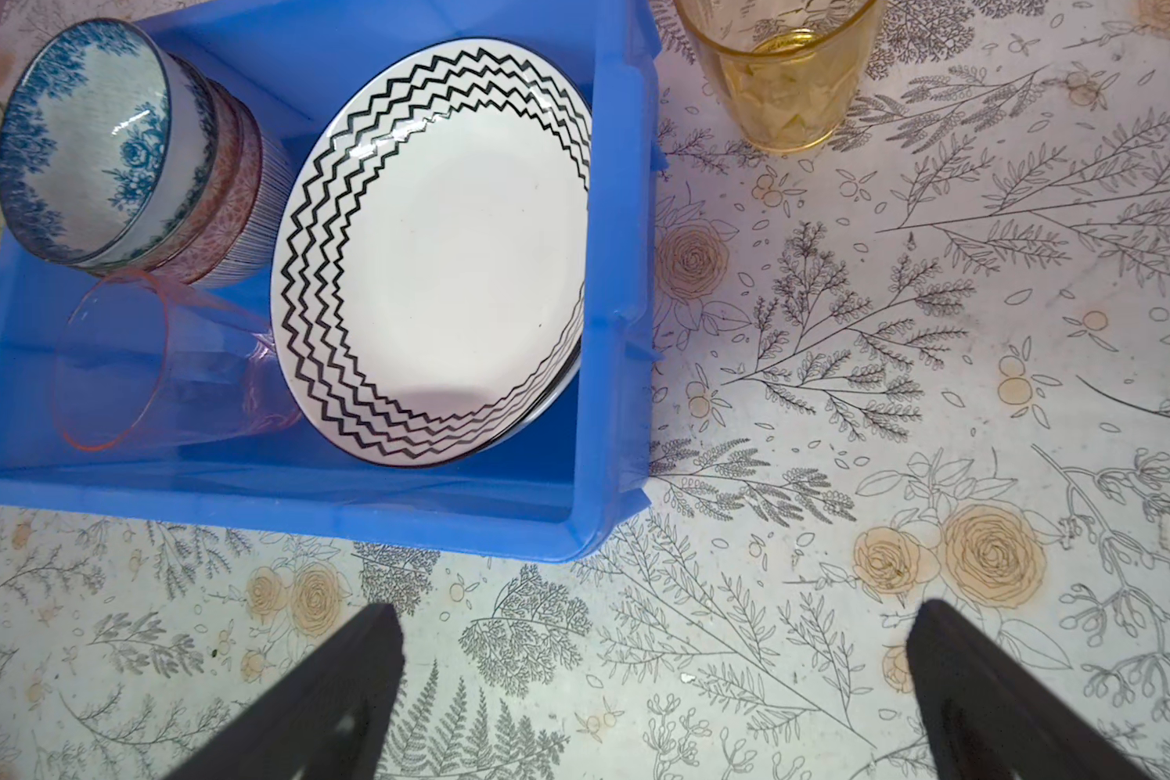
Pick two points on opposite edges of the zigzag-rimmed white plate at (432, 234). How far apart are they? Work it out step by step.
Real size: about 20.6 cm
Edge pixels: (419, 466), (439, 44)
Apparent size = sqrt((439 - 419)^2 + (466 - 44)^2) = 422 px
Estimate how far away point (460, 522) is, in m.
0.185
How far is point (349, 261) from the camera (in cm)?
30.8
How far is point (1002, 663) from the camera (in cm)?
7.6
